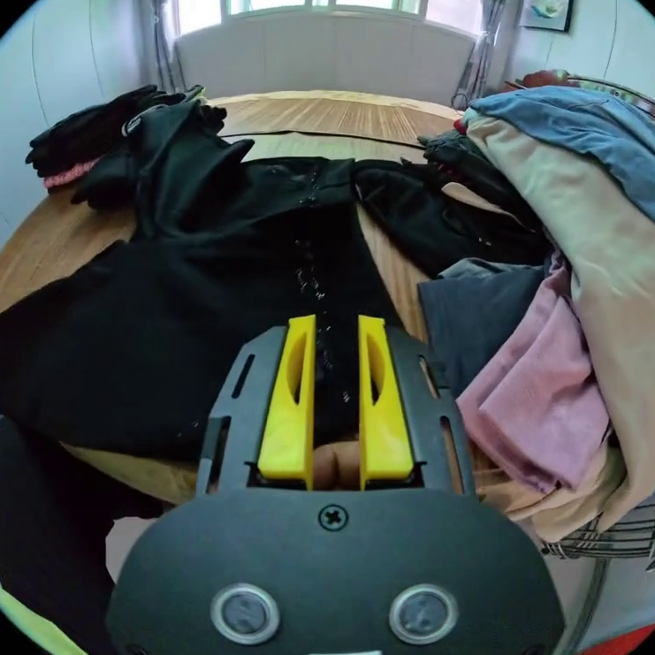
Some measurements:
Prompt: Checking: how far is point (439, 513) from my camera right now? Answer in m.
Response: Depth: 0.042 m.

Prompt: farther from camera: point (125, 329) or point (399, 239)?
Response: Probably point (399, 239).

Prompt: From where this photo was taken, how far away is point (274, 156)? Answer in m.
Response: 0.449 m.

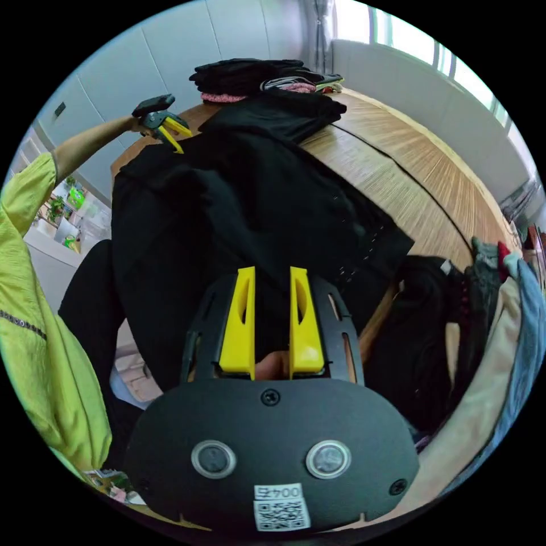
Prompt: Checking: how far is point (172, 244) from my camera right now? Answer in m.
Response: Depth: 0.254 m.

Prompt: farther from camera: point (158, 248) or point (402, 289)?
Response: Probably point (158, 248).

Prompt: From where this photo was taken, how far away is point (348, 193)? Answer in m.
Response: 0.244 m.

